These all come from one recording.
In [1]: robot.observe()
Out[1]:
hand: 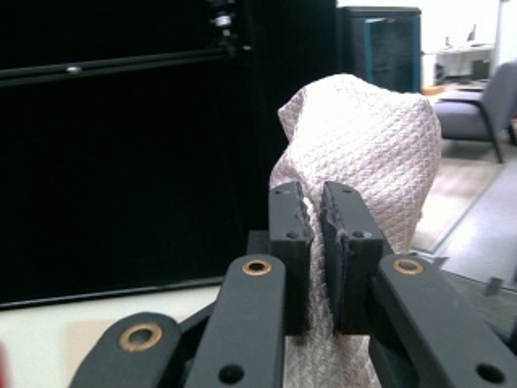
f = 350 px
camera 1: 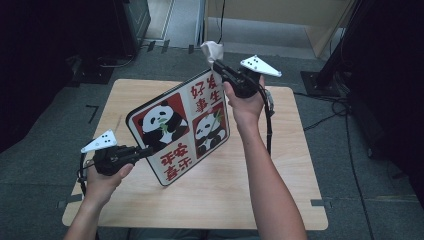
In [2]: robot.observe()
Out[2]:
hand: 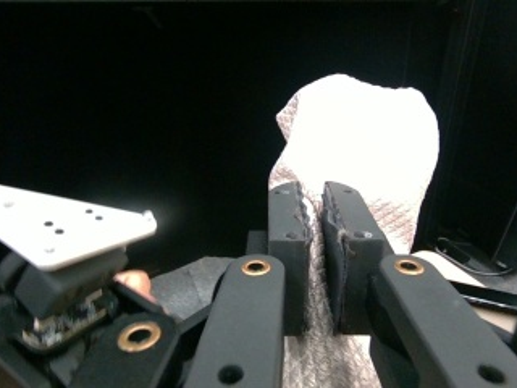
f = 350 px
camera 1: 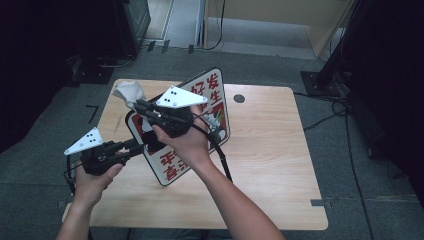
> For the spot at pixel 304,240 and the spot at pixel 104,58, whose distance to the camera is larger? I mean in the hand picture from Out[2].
spot at pixel 104,58
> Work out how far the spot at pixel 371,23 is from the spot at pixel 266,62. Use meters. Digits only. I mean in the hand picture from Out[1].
0.40
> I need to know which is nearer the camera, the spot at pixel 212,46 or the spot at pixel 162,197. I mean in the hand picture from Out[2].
spot at pixel 212,46
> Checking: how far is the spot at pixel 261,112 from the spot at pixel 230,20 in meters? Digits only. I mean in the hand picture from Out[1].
0.34
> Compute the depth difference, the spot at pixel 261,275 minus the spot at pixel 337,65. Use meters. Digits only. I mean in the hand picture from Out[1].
-1.10
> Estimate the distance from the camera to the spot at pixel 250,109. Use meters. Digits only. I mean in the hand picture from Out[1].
1.42
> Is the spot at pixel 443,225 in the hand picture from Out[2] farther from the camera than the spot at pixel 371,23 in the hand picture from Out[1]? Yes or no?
yes
